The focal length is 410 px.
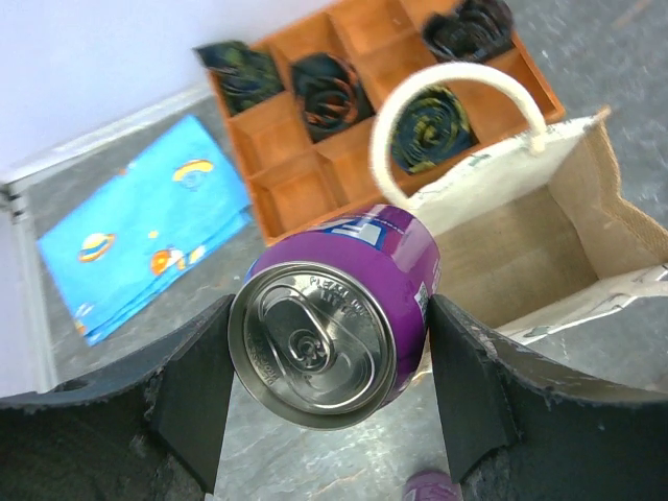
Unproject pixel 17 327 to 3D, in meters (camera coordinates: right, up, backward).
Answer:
(-0.449, -0.108, -0.559)

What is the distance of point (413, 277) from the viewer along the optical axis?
0.436 feet

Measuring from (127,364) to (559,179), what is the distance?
39.9 cm

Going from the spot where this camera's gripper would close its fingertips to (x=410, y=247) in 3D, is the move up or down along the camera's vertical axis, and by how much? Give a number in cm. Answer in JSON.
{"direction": "up", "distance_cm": 2.0}

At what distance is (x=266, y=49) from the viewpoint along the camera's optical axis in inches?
20.16

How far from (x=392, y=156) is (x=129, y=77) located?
366 millimetres

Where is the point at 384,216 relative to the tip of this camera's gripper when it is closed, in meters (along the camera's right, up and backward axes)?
(0.020, 0.032, -0.011)

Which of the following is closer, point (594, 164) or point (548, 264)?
point (594, 164)

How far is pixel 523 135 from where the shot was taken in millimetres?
307

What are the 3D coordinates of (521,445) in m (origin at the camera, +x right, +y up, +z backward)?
(0.031, -0.034, -0.070)

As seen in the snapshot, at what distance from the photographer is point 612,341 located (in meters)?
0.402

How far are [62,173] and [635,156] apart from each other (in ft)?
2.457

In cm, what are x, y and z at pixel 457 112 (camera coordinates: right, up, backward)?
(12.4, 14.5, -42.8)

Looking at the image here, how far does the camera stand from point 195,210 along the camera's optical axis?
1.728 ft

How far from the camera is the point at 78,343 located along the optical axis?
1.743 feet

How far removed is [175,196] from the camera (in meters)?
0.536

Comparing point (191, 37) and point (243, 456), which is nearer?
point (243, 456)

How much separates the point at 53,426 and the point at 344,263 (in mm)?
78

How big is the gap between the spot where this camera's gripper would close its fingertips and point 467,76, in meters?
0.175

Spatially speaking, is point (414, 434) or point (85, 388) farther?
point (414, 434)

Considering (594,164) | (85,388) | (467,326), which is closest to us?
(85,388)

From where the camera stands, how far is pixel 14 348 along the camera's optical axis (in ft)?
1.797

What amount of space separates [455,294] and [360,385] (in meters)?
0.343

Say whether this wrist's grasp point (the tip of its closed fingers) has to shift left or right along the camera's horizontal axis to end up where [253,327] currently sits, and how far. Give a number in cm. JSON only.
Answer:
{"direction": "left", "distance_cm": 2.5}

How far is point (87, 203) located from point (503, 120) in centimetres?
55.7

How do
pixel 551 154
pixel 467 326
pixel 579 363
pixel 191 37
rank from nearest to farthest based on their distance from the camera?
pixel 467 326 → pixel 551 154 → pixel 579 363 → pixel 191 37

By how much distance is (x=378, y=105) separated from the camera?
1.564ft
